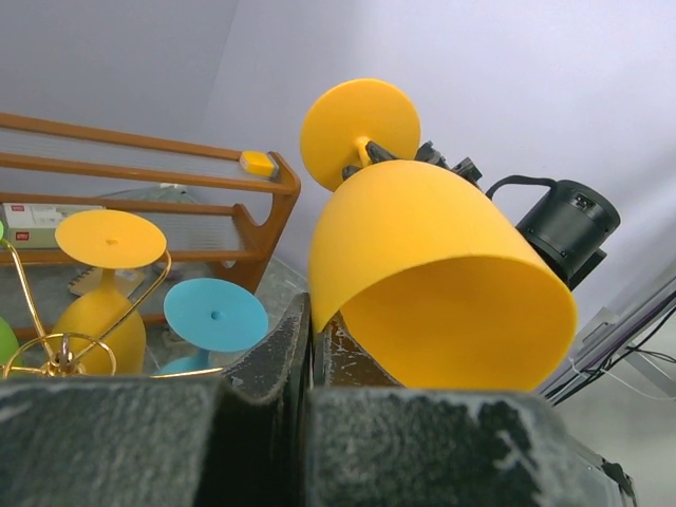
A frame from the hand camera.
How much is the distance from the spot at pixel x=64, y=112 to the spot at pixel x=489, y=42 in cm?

about 76.3 centimetres

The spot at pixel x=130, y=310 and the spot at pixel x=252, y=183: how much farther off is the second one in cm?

about 30.1 centimetres

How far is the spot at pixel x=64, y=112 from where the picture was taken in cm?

about 71.1 centimetres

